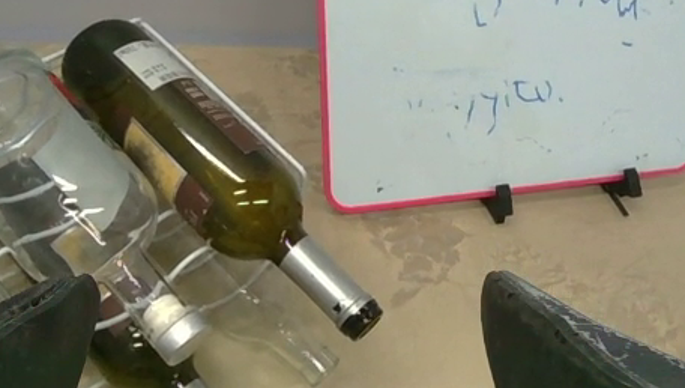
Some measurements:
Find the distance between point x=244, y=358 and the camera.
0.521 m.
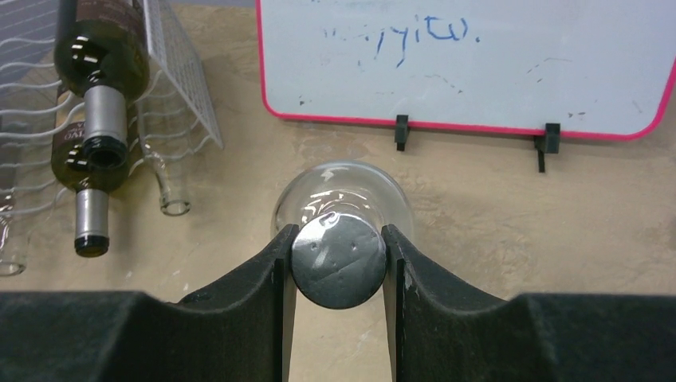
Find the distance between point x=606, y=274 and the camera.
0.308 m.
